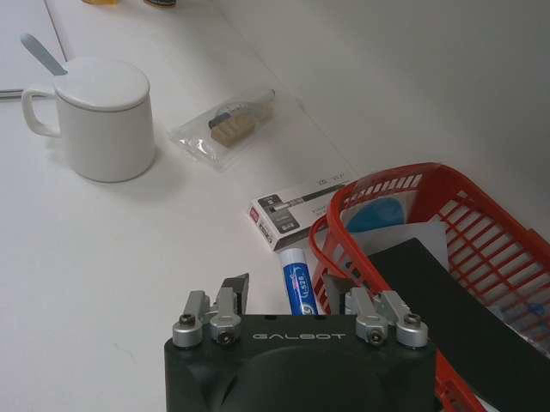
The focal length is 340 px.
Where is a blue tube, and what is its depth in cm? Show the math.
Location: (298, 287)
Endpoints: (286, 285), (309, 280)
Span in the image = sqrt((309 - 286)**2 + (285 - 280)**2) = 24 px
Physical span ~ 1.4 cm
Depth = focal length * physical span / span in the image = 340 * 1.4 / 24 = 19.8 cm
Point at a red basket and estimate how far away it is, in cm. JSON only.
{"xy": [481, 249], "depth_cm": 32.6}
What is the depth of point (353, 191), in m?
0.277
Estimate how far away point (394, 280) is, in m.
0.286
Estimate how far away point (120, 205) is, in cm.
34.4
